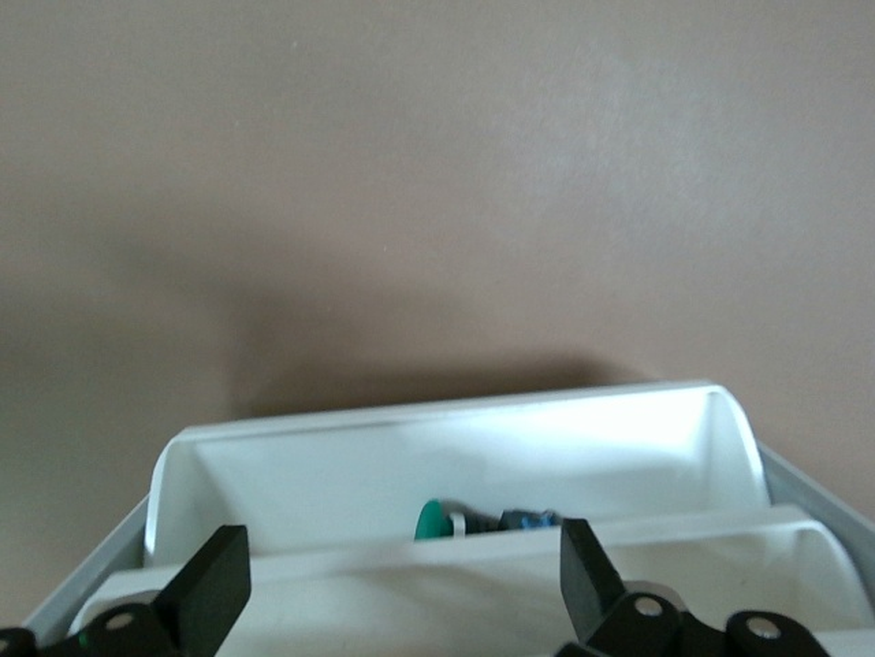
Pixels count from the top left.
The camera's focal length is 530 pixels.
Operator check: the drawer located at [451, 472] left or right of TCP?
Right
